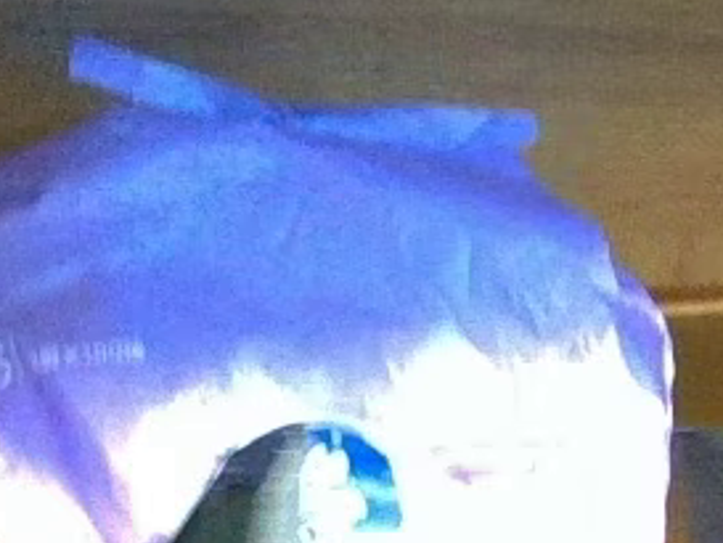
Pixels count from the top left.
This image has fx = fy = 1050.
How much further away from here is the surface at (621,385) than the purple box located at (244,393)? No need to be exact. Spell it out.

Three centimetres.

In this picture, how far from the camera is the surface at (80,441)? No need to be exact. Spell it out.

Seventeen centimetres.

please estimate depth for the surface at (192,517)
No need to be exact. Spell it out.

Nine centimetres.

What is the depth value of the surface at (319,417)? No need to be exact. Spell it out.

Nineteen centimetres.

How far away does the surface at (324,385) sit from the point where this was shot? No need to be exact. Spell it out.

Nineteen centimetres.

